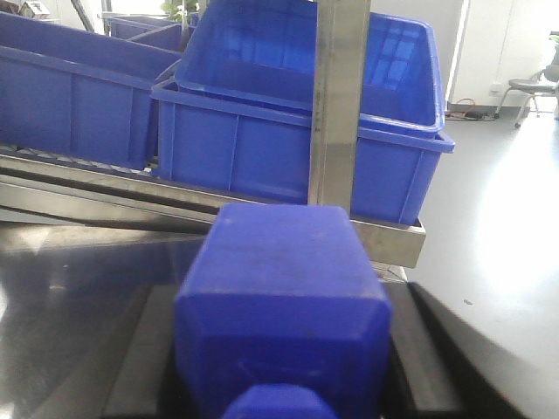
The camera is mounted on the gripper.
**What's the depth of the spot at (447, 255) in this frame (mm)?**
2054 mm

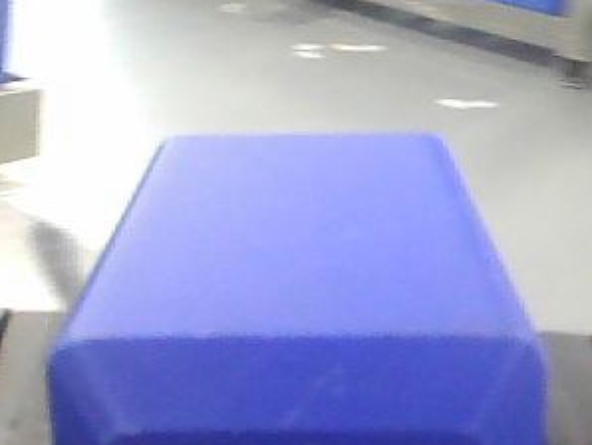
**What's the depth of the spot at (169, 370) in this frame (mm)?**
82 mm

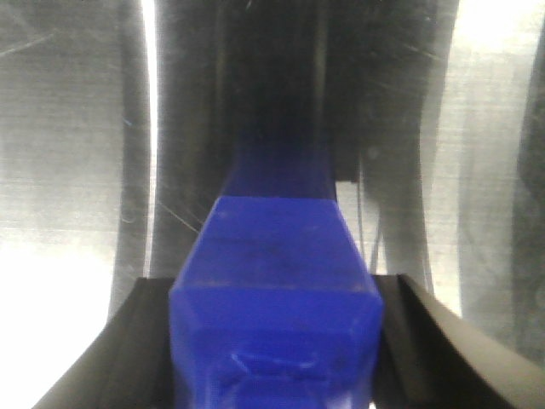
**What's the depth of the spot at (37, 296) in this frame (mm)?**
170 mm

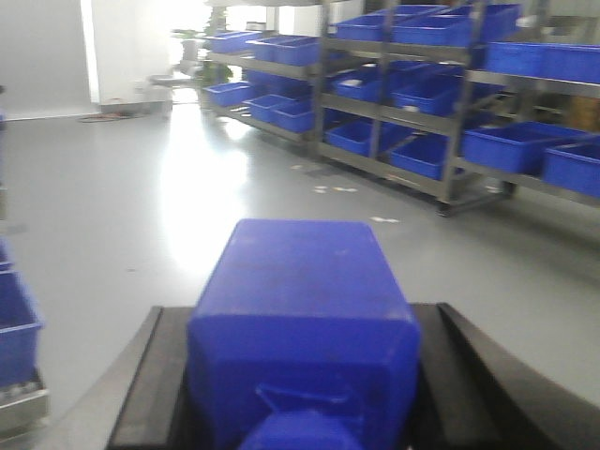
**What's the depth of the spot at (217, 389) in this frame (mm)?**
80 mm

